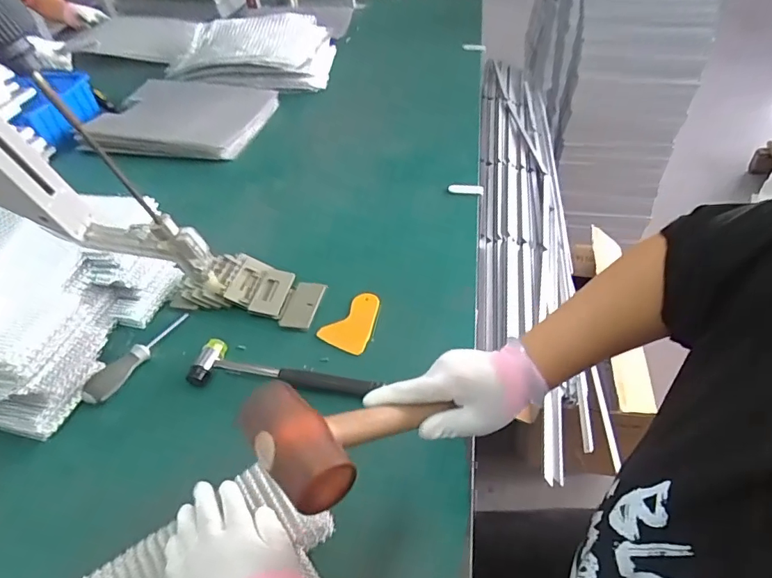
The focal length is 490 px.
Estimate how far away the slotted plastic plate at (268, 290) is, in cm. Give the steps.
Opposite edges: (280, 270), (262, 316)
True size across the view ≈ 7.1 cm
Apparent size = √((280 - 262)² + (316 - 270)²) = 49 px
Distance = focal length · true size / apparent size = 490 · 7.1 / 49 = 71.0 cm
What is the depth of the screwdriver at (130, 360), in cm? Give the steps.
Opposite edges: (83, 401), (185, 313)
True size across the view ≈ 17.3 cm
Apparent size = √((185 - 83)² + (401 - 313)²) = 135 px
Distance = focal length · true size / apparent size = 490 · 17.3 / 135 = 62.8 cm
